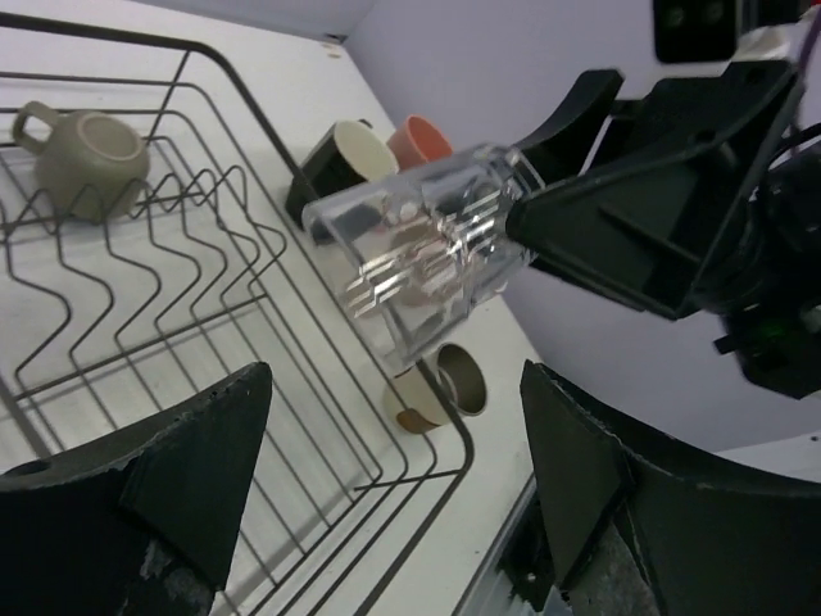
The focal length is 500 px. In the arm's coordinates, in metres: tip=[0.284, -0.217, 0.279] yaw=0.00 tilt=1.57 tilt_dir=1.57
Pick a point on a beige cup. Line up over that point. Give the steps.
Beige cup: pixel (93, 166)
Going straight down, the gripper lands at: (100, 572)
Gap right in the picture ≈ -0.115 m
Gap up in the picture ≈ 0.217 m
Picture right, in the arm's axes = (cos(yaw), sin(yaw)) = (cos(0.00), sin(0.00)) = (1.000, 0.000)
Picture up, in the arm's axes = (-sin(yaw), cos(yaw)) = (0.000, 1.000)
Move = gap right * picture right + gap up * picture up = -0.115 * (1.000, 0.000) + 0.217 * (0.000, 1.000) = (-0.115, 0.217) m
New position = tip + move = (0.284, -0.217) + (-0.115, 0.217) = (0.169, 0.000) m
Length of the move = sqrt((-0.115)^2 + 0.217^2) = 0.246 m
Already lined up (within 0.02 m)? 0.246 >= 0.02, so no
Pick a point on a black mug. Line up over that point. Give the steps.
Black mug: pixel (349, 157)
Going straight down, the gripper lands at: (100, 572)
Gap right in the picture ≈ 0.053 m
Gap up in the picture ≈ 0.361 m
Picture right, in the arm's axes = (cos(yaw), sin(yaw)) = (cos(0.00), sin(0.00)) = (1.000, 0.000)
Picture up, in the arm's axes = (-sin(yaw), cos(yaw)) = (0.000, 1.000)
Move = gap right * picture right + gap up * picture up = 0.053 * (1.000, 0.000) + 0.361 * (0.000, 1.000) = (0.053, 0.361) m
New position = tip + move = (0.284, -0.217) + (0.053, 0.361) = (0.337, 0.144) m
Length of the move = sqrt(0.053^2 + 0.361^2) = 0.365 m
Already lined up (within 0.02 m)? 0.365 >= 0.02, so no
